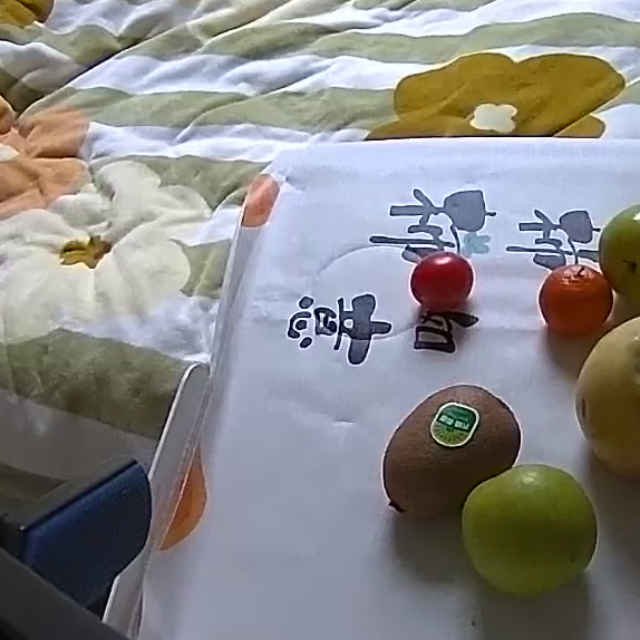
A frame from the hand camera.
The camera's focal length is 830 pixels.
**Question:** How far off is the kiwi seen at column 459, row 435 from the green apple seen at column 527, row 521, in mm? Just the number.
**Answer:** 52

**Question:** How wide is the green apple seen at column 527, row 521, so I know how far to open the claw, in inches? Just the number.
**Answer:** 2.0

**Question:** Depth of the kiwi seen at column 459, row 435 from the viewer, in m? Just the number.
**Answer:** 0.339

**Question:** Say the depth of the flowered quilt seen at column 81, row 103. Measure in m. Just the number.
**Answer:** 1.013

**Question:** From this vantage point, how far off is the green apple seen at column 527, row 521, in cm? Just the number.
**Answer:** 30.1

